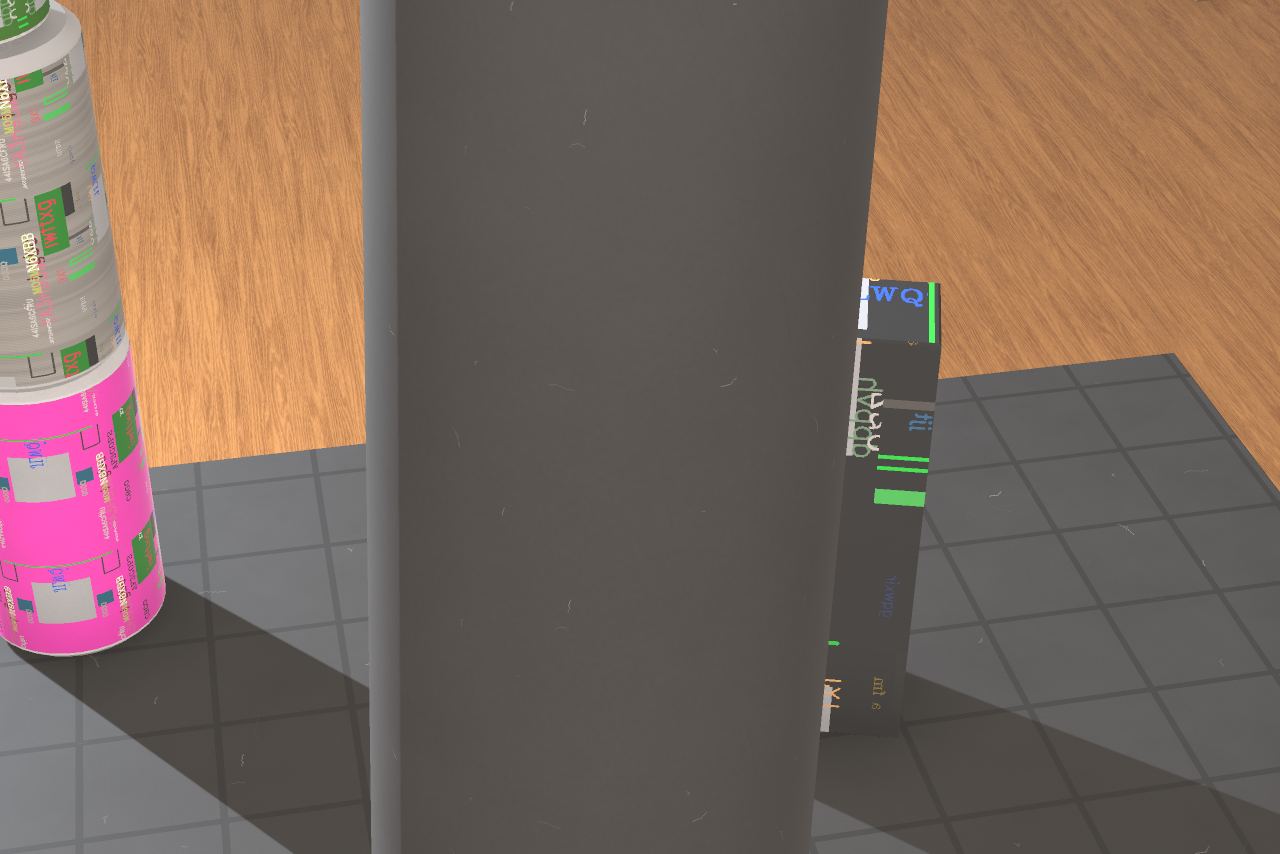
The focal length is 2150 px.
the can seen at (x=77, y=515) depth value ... 0.76 m
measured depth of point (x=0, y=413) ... 0.74 m
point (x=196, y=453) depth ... 2.20 m
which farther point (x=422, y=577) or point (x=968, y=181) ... point (x=968, y=181)
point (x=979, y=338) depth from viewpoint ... 2.39 m
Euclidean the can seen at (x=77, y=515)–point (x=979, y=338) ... 1.74 m
